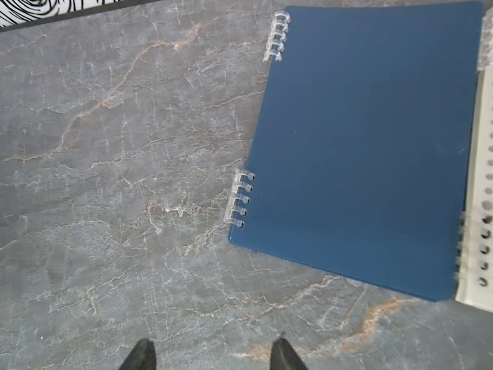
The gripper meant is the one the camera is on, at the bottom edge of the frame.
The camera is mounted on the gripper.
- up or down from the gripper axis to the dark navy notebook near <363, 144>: Up
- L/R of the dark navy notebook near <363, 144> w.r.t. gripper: Right
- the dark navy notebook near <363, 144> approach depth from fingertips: 0.146 m
